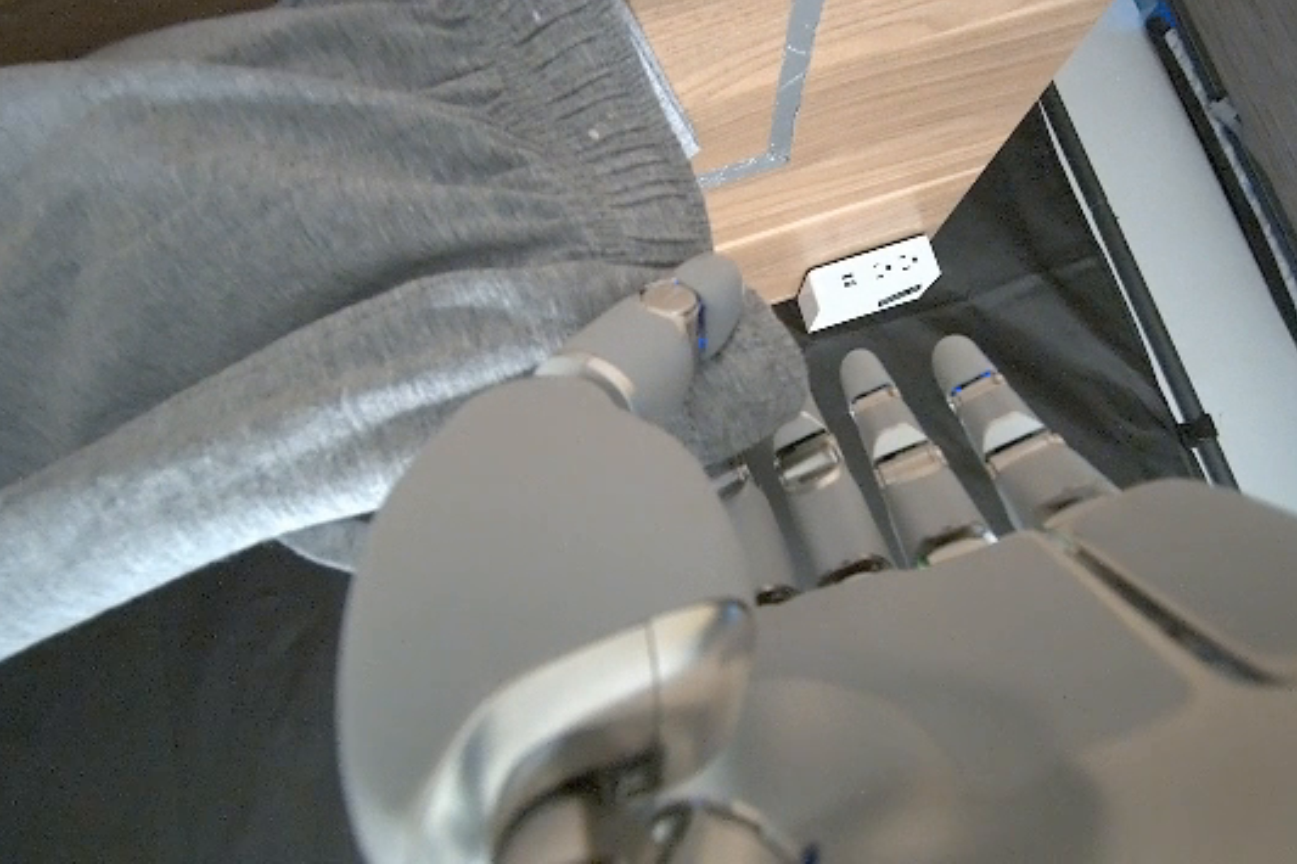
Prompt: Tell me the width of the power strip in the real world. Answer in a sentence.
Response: A grasp on the power strip requires a jaw opening of about 65 mm.

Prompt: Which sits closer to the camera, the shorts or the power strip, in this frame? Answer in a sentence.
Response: The shorts and the power strip differ in depth, and the closer of them is the shorts.

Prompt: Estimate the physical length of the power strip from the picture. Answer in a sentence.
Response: At its longest, the power strip measures roughly 151 mm.

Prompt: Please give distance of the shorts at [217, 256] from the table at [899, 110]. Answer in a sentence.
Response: Between the shorts and the table, the distance is 399 mm.

